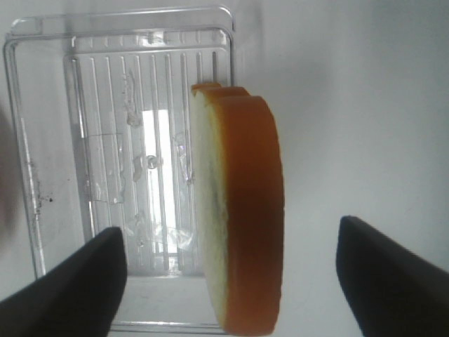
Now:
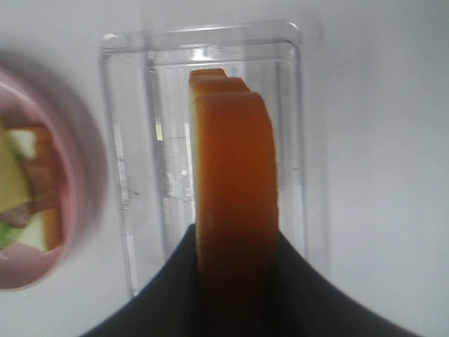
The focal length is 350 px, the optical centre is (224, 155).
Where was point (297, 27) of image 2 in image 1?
[229, 13]
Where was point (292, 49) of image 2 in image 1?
[226, 37]
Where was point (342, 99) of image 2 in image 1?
[277, 89]
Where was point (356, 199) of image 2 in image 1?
[295, 193]
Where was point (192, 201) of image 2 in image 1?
[121, 203]
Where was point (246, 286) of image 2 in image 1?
moved
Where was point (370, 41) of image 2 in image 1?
[304, 27]
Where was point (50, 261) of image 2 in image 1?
out of view
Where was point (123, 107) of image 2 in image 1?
[36, 100]
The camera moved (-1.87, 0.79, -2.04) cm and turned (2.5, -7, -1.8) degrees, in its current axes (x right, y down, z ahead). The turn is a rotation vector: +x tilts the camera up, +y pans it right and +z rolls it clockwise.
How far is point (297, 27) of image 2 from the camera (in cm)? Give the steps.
Same point in image 1: (229, 13)
Lens distortion: small
Without the rotation = (229, 13) rotated by (-2.5, 7, 1.8) degrees = (276, 30)
Shift in x = 276 - 297 = -21 px
Pixels from centre = 276 - 224 = 52 px
Depth = (focal length × move right - pixels from centre × move ahead) / shift = (350 × (-1.87) - 52 × (-2.04)) / (-21) = (-654.5 - (-106.08)) / (-21) = -548.42 / (-21) = 26.1 cm
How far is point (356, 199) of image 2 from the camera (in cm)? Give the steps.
Same point in image 1: (295, 193)
Lens distortion: small
Without the rotation = (295, 193) rotated by (-2.5, 7, 1.8) degrees = (340, 213)
Shift in x = 340 - 356 = -16 px
Pixels from centre = 340 - 224 = 116 px
Depth = (focal length × move right - pixels from centre × move ahead) / shift = (350 × (-1.87) - 116 × (-2.04)) / (-16) = (-654.5 - (-236.64)) / (-16) = -417.86 / (-16) = 26.1 cm
